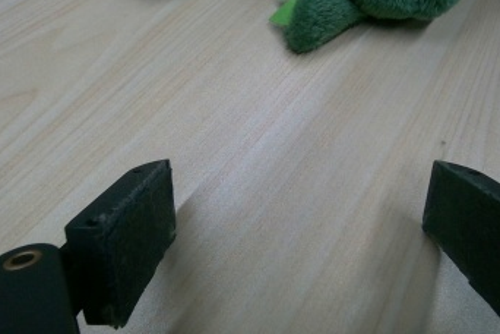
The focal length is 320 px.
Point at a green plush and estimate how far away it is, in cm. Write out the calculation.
Location: (325, 8)
Edges: (271, 17), (433, 17)
Span in pixels = 433 - 271 = 162 px
True span ≈ 7.0 cm
Depth = focal length * true span / span in pixels = 320 * 7.0 / 162 = 13.8 cm
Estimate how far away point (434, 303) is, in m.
0.093
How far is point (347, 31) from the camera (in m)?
0.146
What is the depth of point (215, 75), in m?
0.133
